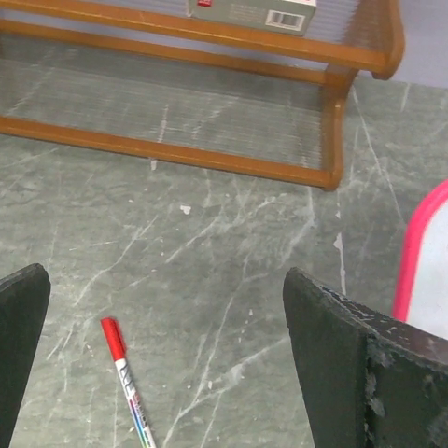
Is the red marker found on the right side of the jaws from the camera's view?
No
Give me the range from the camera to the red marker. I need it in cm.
~38.7 cm
